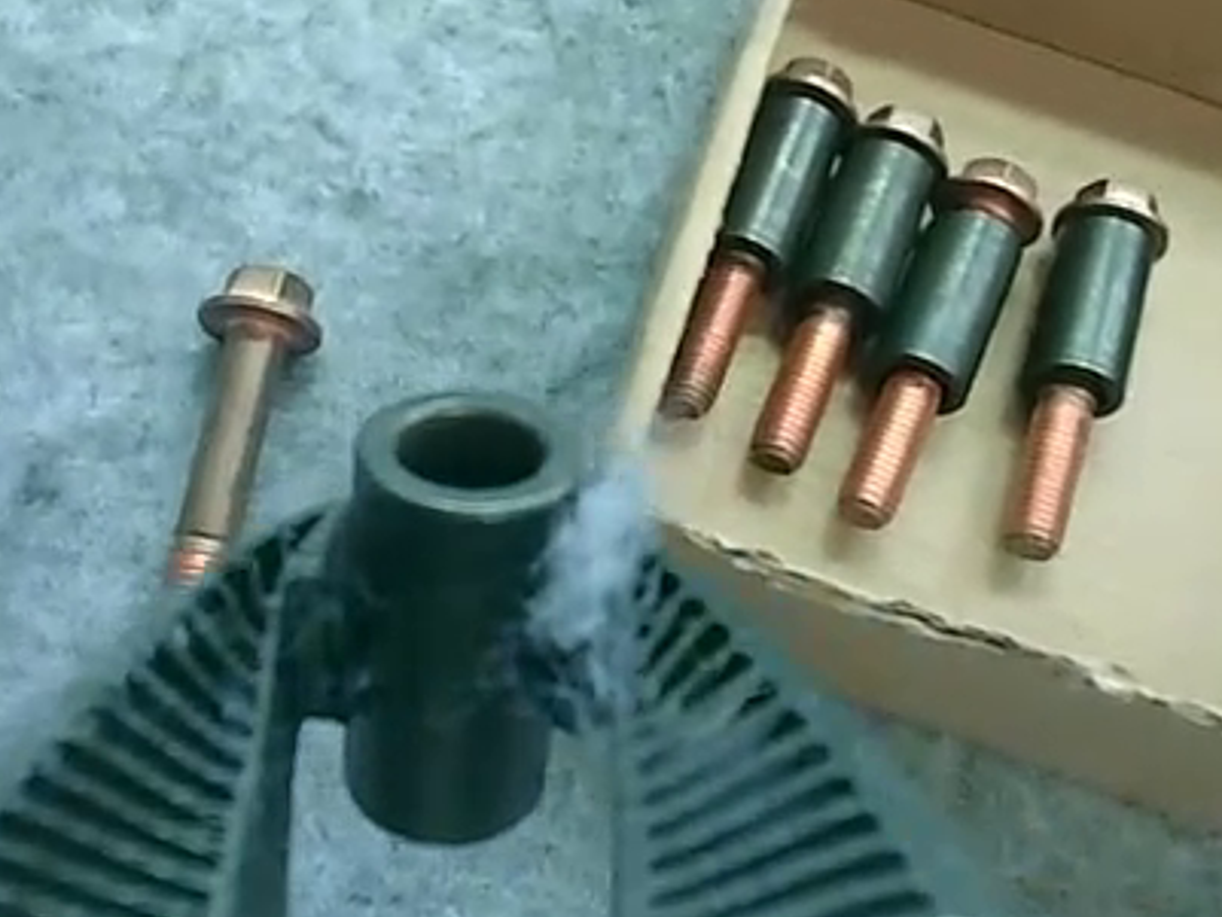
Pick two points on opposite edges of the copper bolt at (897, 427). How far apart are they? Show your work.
Actual span ≈ 2.9 cm
Edges: (857, 525), (920, 374)
Span in the image = sqrt((920 - 857)^2 + (525 - 374)^2) = 164 px
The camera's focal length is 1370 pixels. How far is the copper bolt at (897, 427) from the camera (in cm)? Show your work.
Depth = focal length * actual span / span in the image = 1370 * 2.9 / 164 = 24.2 cm
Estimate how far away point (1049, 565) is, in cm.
23.6
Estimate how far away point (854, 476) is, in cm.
23.0
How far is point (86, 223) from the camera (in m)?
0.243
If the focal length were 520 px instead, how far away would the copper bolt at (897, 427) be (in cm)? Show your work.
Depth = focal length * actual span / span in the image = 520 * 2.9 / 164 = 9.2 cm
